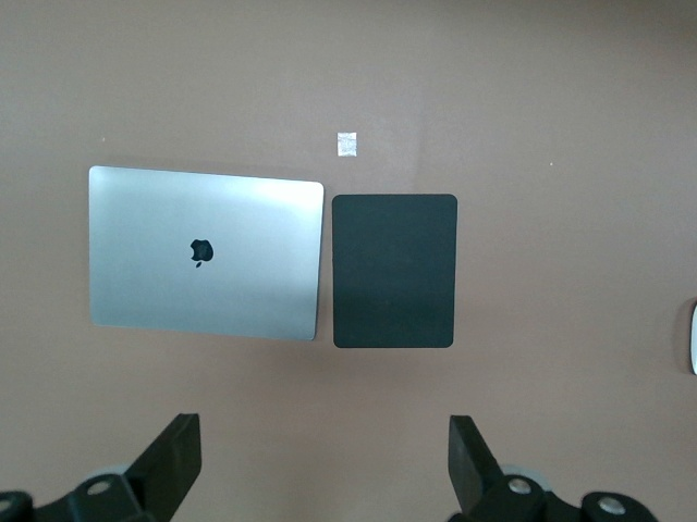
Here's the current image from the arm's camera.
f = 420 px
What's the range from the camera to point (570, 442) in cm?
From the viewpoint of this photo, point (570, 442) is 59.6cm away.

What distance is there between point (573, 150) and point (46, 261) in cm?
Point (46, 261) lies at a distance from point (573, 150) of about 71.2cm.

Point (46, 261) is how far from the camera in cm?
The distance between the camera and point (46, 261) comes out to 56.3cm.

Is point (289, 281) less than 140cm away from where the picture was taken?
yes

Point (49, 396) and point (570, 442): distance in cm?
distance from point (49, 396) to point (570, 442) is roughly 74.0cm

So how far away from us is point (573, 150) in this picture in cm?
The distance between the camera and point (573, 150) comes out to 54.0cm.

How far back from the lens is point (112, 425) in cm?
In camera coordinates, point (112, 425) has a depth of 59.4cm.

